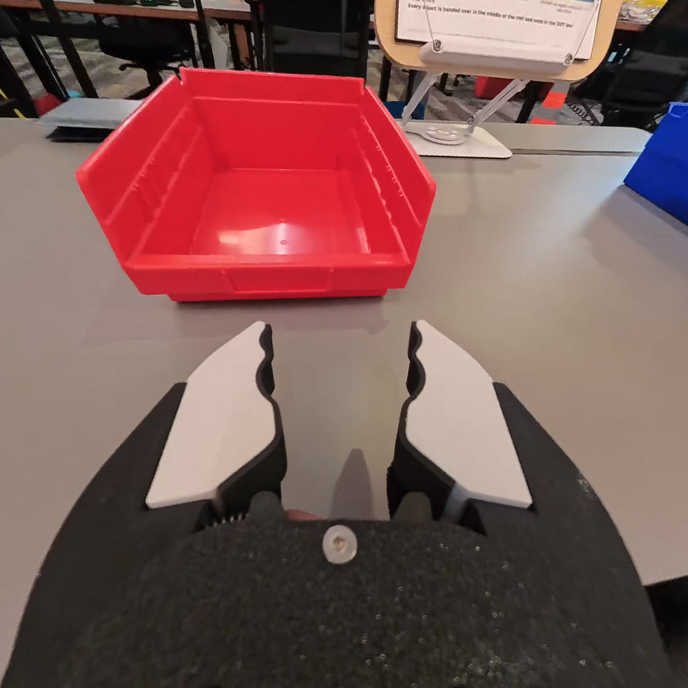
<question>Looking at this photo, what's the depth of pixel (572, 322)?</question>
<answer>268 millimetres</answer>
<question>Pixel (449, 390): less than 200 millimetres from camera? Write 1 for yes and 0 for no.</question>
<answer>1</answer>
<question>How far away from the viewer does pixel (167, 215) sit?</question>
<answer>248 millimetres</answer>
<question>How much distance separates the camera from pixel (630, 19)?</question>
<answer>1819 millimetres</answer>
